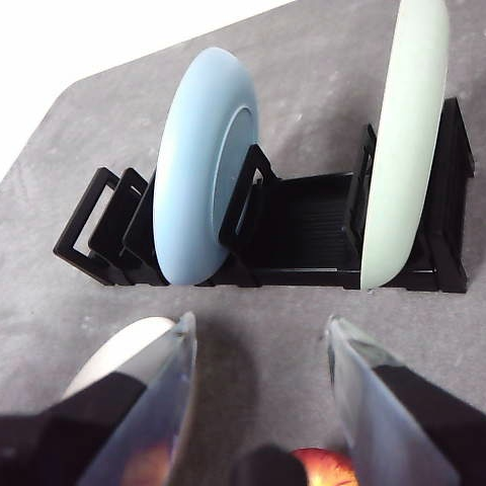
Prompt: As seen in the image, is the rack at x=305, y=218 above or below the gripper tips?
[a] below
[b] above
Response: b

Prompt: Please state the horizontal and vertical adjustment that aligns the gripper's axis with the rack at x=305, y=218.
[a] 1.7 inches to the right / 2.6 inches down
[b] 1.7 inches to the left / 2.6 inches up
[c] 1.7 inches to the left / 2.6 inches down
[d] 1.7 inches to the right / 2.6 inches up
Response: a

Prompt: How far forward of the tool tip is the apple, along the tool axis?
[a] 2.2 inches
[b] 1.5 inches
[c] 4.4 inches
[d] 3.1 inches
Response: d

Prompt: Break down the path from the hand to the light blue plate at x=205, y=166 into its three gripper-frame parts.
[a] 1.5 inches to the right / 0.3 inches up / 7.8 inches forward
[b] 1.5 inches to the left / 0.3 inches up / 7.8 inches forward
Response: b

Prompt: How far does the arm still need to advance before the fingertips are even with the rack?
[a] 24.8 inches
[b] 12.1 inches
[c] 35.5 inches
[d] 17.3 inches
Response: b

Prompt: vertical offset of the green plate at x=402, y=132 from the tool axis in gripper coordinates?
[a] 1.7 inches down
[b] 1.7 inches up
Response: b

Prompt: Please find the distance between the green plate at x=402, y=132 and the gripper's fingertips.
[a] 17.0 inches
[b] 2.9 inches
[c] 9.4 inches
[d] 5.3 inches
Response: d

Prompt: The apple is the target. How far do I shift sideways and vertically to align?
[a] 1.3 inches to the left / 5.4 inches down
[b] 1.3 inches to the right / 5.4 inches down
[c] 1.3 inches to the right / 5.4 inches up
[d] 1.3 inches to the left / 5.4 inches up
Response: b

